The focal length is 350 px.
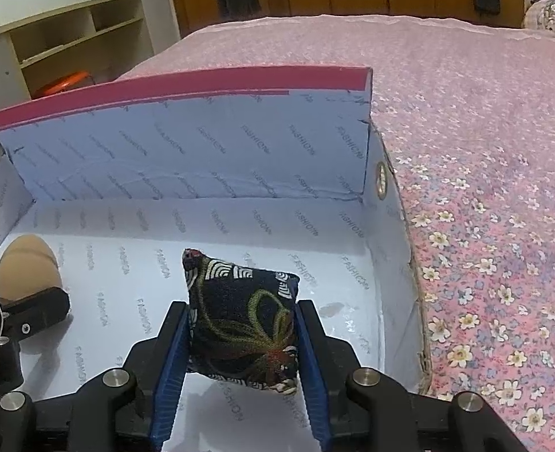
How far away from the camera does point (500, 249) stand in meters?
0.180

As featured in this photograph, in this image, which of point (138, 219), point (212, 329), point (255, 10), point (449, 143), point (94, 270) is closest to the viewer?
point (212, 329)

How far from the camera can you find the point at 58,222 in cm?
23.0

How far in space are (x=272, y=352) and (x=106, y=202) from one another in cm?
19.4

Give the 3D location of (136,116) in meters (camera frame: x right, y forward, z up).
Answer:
(-0.085, 0.195, 0.066)

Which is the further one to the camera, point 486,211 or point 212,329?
point 486,211

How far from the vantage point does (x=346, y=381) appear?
0.077m

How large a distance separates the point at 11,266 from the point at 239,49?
0.604m

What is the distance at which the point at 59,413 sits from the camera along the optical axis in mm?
60

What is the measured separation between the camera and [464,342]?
0.142 metres

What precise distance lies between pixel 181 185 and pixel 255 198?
5.1 cm

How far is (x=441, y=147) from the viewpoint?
271 millimetres

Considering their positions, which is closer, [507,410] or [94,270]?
[507,410]

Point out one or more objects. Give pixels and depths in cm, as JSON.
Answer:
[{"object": "sponge", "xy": [25, 269], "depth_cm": 15.1}, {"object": "small dark patterned beanbag cushion", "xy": [243, 323], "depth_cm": 10.6}, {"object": "pink floral cover", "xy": [532, 191], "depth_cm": 22.4}]

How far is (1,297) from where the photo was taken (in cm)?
14.4

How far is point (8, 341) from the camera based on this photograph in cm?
9.4

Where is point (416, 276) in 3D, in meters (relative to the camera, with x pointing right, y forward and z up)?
(0.049, 0.117, -0.018)

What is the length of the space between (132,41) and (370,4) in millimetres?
1705
